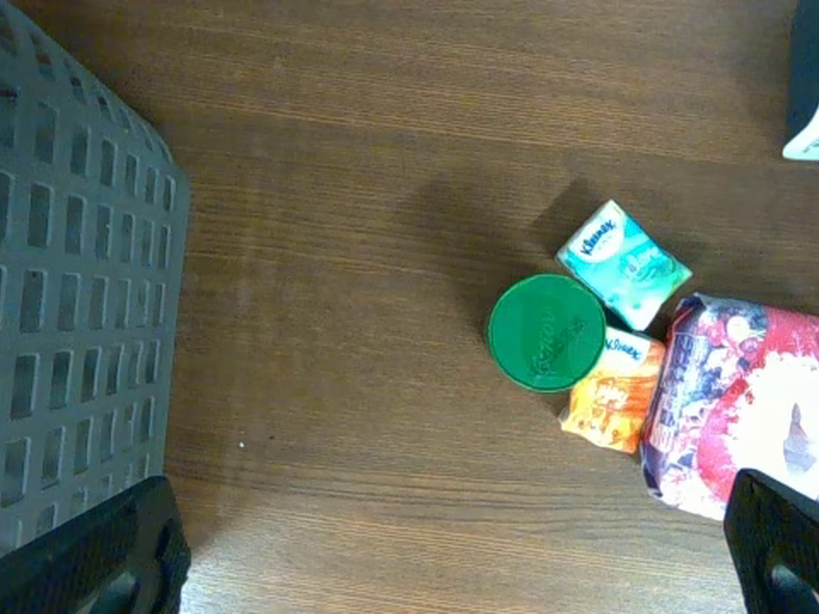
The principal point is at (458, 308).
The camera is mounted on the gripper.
Q1. What translation, in centimetres, carries the fingertip point onto the green lid? Express it along the camera axes: x right, y down, z forward.
A1. [5.1, -2.5, 21.5]

Q2. Locate the teal packet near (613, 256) relative to the gripper fingertips. Express the answer as x, y, z in centimetres on the camera axes x right, y down, z forward.
A2. [10.1, -6.7, 26.5]

